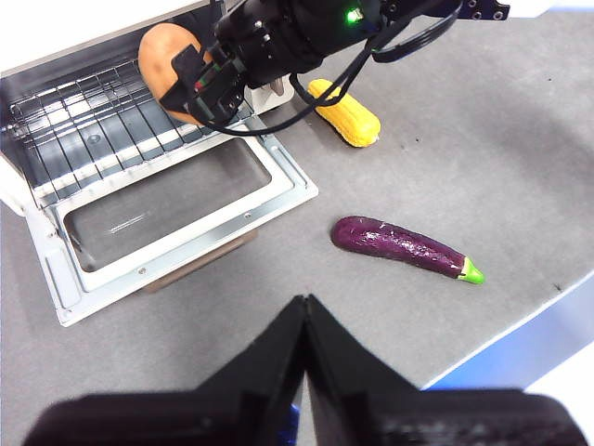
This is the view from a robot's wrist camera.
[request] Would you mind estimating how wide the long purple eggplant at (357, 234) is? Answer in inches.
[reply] 1.3 inches
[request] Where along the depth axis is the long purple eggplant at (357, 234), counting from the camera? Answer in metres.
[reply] 0.466 metres
